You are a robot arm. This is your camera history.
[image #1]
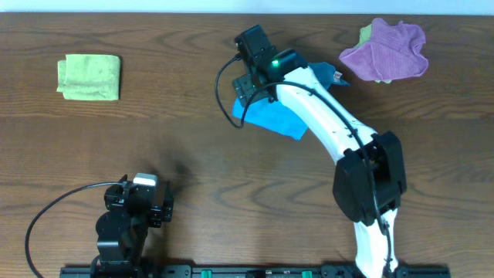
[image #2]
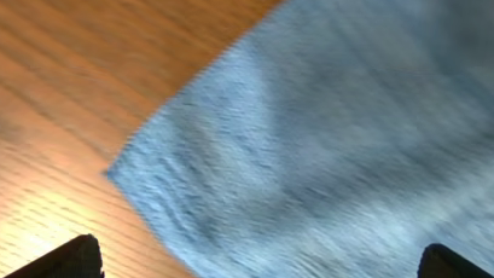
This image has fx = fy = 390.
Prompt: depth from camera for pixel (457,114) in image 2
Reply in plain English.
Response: Around 211 mm.

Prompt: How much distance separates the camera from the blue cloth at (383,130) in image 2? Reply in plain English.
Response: It's roughly 210 mm from the lens.

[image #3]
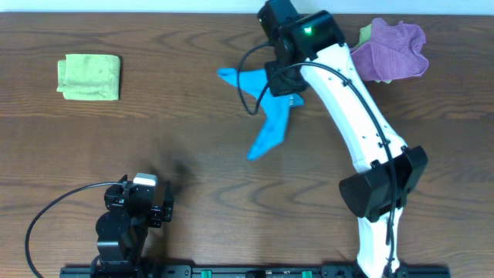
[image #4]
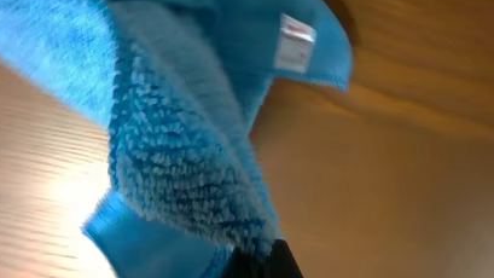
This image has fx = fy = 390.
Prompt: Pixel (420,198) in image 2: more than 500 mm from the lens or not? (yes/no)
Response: no

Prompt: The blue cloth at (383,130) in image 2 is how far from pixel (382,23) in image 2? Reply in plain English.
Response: 57 mm

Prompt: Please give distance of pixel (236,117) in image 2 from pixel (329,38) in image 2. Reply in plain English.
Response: Roughly 64 mm in a straight line.

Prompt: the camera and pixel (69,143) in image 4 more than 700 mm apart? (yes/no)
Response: no

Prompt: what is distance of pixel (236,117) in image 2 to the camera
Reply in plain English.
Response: Approximately 206 mm.

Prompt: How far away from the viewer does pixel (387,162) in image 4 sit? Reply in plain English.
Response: Somewhere near 302 mm.

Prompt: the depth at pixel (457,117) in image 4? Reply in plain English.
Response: Estimated at 295 mm.

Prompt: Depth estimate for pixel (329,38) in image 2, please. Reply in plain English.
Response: Roughly 205 mm from the viewpoint.

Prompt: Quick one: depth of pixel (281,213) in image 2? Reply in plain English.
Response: Close to 210 mm.

